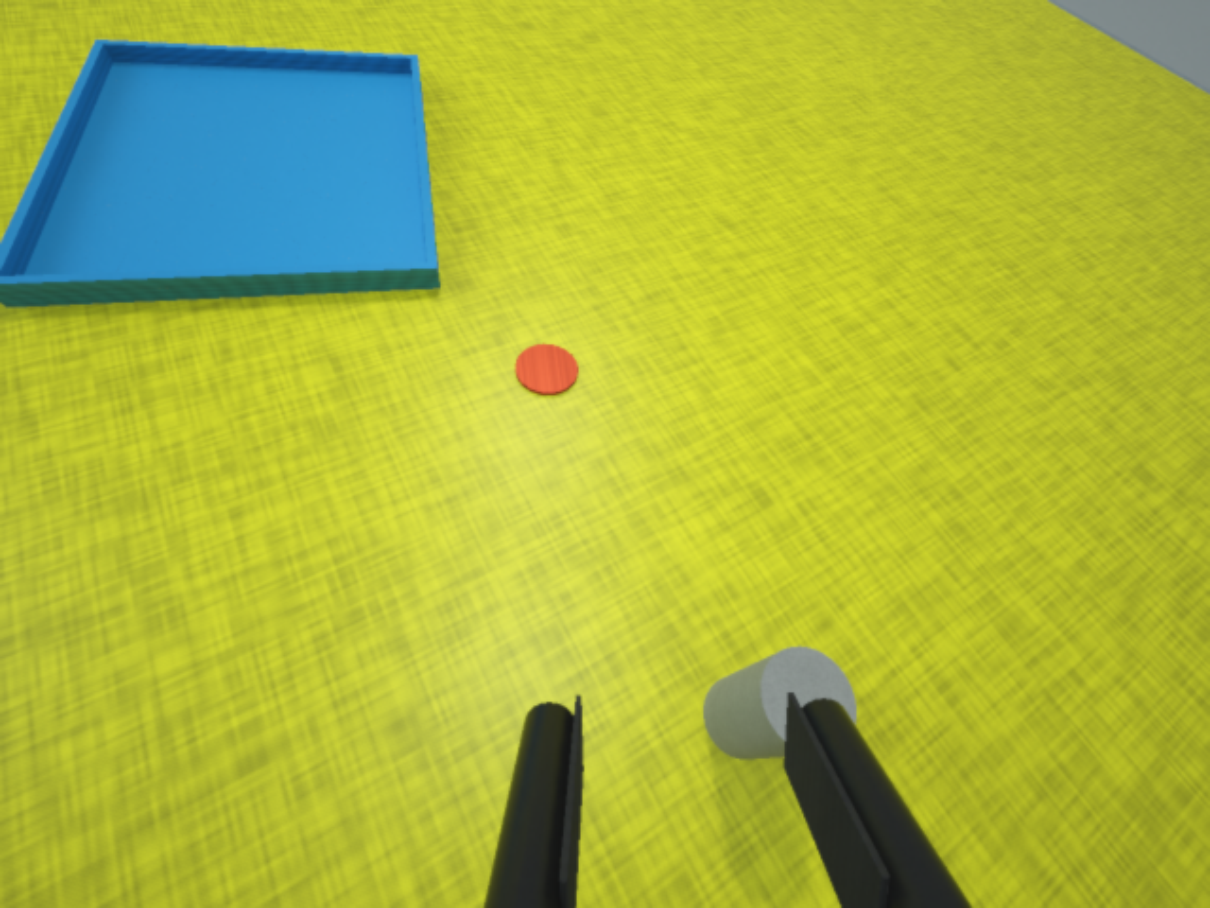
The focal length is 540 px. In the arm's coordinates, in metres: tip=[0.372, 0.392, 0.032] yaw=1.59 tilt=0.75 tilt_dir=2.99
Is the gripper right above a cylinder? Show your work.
Cylinder: pixel (760, 697)
Spot straight below the gripper: (601, 752)
Offset right in the image ≈ 0.031 m
Offset up in the image ≈ 0.009 m
Image right, in the arm's axes = (cos(yaw), sin(yaw)) = (cos(1.59), sin(1.59)) = (-0.019, 1.000)
Image up, in the arm's axes = (-sin(yaw), cos(yaw)) = (-1.000, -0.019)
Move = offset right * image right + offset up * image up = 0.031 * (-0.019, 1.000) + 0.009 * (-1.000, -0.019) = (-0.010, 0.031) m
Target = tip + move = (0.372, 0.392) + (-0.010, 0.031) = (0.362, 0.423) m
Length of the move = sqrt((-0.010)^2 + 0.031^2) = 0.033 m
Lined up (within 0.02 m)? 0.033 >= 0.02, so no
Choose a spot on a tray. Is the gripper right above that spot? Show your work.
Tray: pixel (227, 178)
Spot straight below the gripper: (601, 752)
Offset right in the image ≈ -0.172 m
Offset up in the image ≈ 0.233 m
Image right, in the arm's axes = (cos(yaw), sin(yaw)) = (cos(1.59), sin(1.59)) = (-0.019, 1.000)
Image up, in the arm's axes = (-sin(yaw), cos(yaw)) = (-1.000, -0.019)
Move = offset right * image right + offset up * image up = -0.172 * (-0.019, 1.000) + 0.233 * (-1.000, -0.019) = (-0.230, -0.176) m
Target = tip + move = (0.372, 0.392) + (-0.230, -0.176) = (0.142, 0.216) m
Length of the move = sqrt((-0.230)^2 + (-0.176)^2) = 0.290 m
Lined up (within 0.02 m)? 0.290 >= 0.02, so no
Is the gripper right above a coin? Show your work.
Coin: pixel (547, 369)
Spot straight below the gripper: (601, 752)
Offset right in the image ≈ -0.021 m
Offset up in the image ≈ 0.136 m
Image right, in the arm's axes = (cos(yaw), sin(yaw)) = (cos(1.59), sin(1.59)) = (-0.019, 1.000)
Image up, in the arm's axes = (-sin(yaw), cos(yaw)) = (-1.000, -0.019)
Move = offset right * image right + offset up * image up = -0.021 * (-0.019, 1.000) + 0.136 * (-1.000, -0.019) = (-0.136, -0.024) m
Target = tip + move = (0.372, 0.392) + (-0.136, -0.024) = (0.236, 0.368) m
Length of the move = sqrt((-0.136)^2 + (-0.024)^2) = 0.138 m
Lined up (within 0.02 m)? 0.138 >= 0.02, so no
